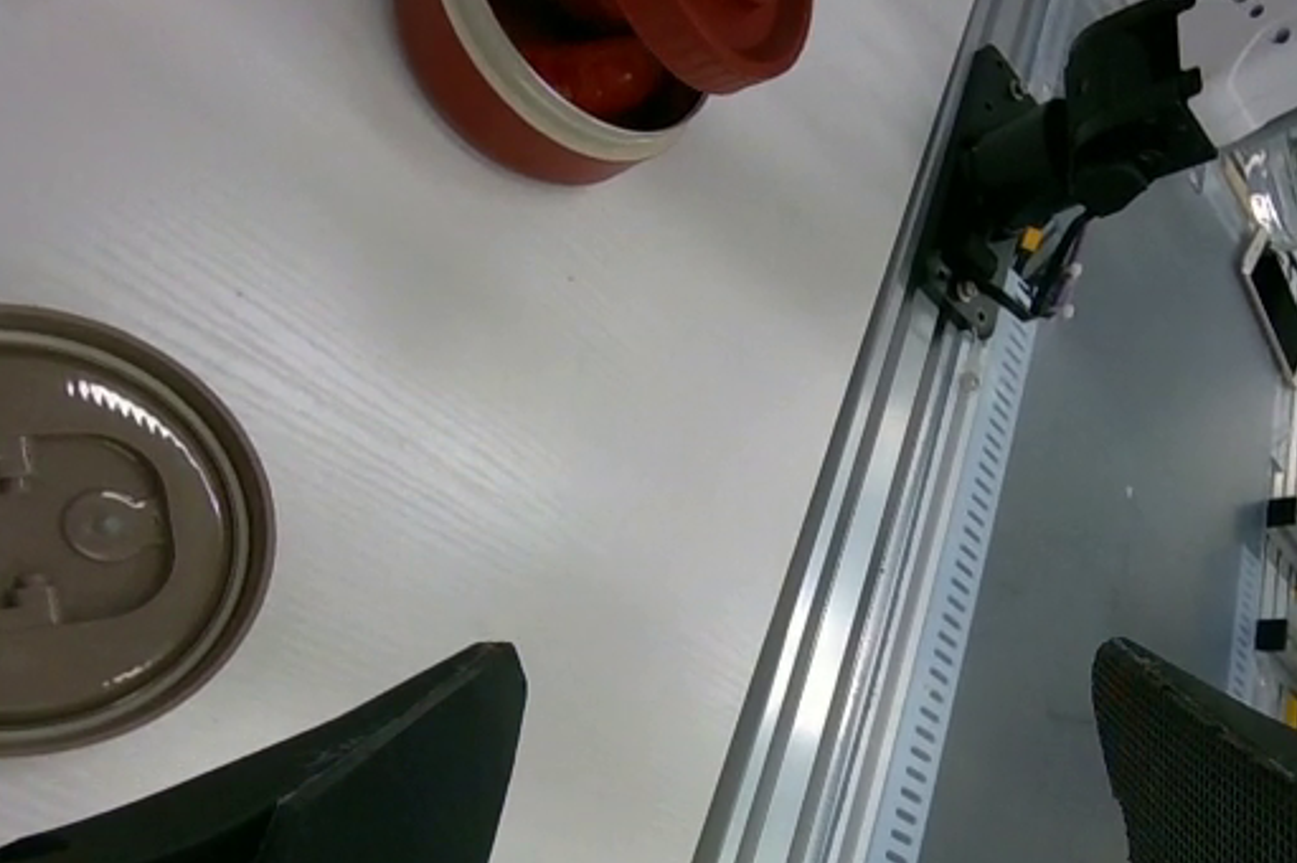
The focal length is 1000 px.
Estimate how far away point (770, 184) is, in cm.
48.8
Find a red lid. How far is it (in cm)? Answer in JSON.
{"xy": [724, 36], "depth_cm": 32.3}
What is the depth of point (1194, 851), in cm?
11.1
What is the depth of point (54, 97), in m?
0.28
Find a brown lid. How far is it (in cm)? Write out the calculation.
Position in the image: (115, 486)
Edges: (120, 333), (120, 729)
Span in the image = 729 − 333 = 396 px
Actual span ≈ 10.9 cm
Depth = focal length × actual span / span in the image = 1000 × 10.9 / 396 = 27.5 cm
